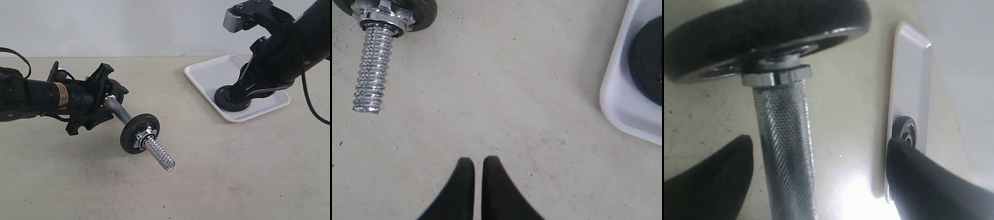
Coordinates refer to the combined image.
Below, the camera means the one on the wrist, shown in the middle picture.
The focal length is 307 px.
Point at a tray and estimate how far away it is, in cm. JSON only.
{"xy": [621, 103], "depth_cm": 28.9}
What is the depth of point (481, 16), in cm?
31.9
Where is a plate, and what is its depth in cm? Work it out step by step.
Position in the image: (660, 60)
Edge pixels: (654, 19), (654, 102)
Size in pixels = 102 - 19 = 83 px
Actual size: about 7.8 cm
Distance from the camera = focal length * actual size / size in pixels = 307 * 7.8 / 83 = 28.9 cm
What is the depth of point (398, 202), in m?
0.294
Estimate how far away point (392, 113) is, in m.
0.310
